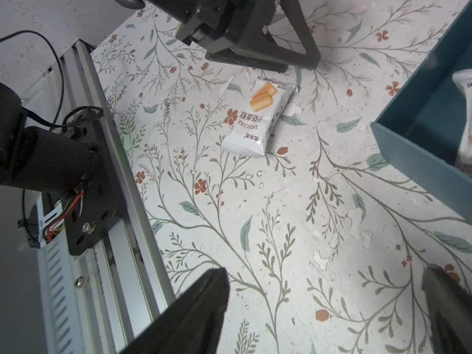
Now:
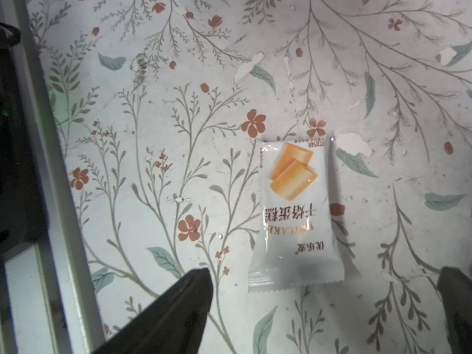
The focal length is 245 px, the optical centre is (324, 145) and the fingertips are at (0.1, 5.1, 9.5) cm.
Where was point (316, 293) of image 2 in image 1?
[274, 201]
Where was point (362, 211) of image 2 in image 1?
[298, 146]
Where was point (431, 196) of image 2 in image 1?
[340, 125]
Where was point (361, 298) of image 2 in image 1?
[301, 196]
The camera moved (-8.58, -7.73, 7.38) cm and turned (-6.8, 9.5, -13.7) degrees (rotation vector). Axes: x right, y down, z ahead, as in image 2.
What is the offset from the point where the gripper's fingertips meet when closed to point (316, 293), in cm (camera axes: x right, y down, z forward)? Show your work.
Match in image 1: (274, 201)
Lens distortion: small
Corrected for the turn = (274, 201) rotated by (6.8, -9.5, 13.7) degrees = (222, 155)
Parallax in y = 155 - 293 = -138 px
Pixels from centre = 155 - 145 = 10 px
Depth = (focal length * move down - pixels from centre * move ahead) / parallax = (245 * (-7.73) - 10 * 7.38) / (-138) = (-1893.85 - 73.8) / (-138) = -1967.65 / (-138) = 14.3 cm
Right of the camera: about -0.5 cm
Down from the camera: about 8.1 cm
Offset = (right, down, depth) - fingertips = (-0.5, 8.1, 14.3) - (0.1, 5.1, 9.5) = (-0.6, 3.0, 4.8) cm
Would the fingertips close on that exact spot? no
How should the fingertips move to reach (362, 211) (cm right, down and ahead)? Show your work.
Match in image 1: (298, 146)
Lens distortion: small
Corrected for the turn = (298, 146) rotated by (6.8, -9.5, 13.7) degrees = (260, 105)
Parallax in y = 105 - 211 = -106 px
Pixels from centre = 105 - 145 = -40 px
Depth = (focal length * move down - pixels from centre * move ahead) / parallax = (245 * (-7.73) - (-40) * 7.38) / (-106) = (-1893.85 - (-295.2)) / (-106) = -1598.65 / (-106) = 15.1 cm
Right of the camera: about 2.4 cm
Down from the camera: about 3.8 cm
Offset = (right, down, depth) - fingertips = (2.4, 3.8, 15.1) - (0.1, 5.1, 9.5) = (2.3, -1.3, 5.6) cm
Would the fingertips close on that exact spot? no
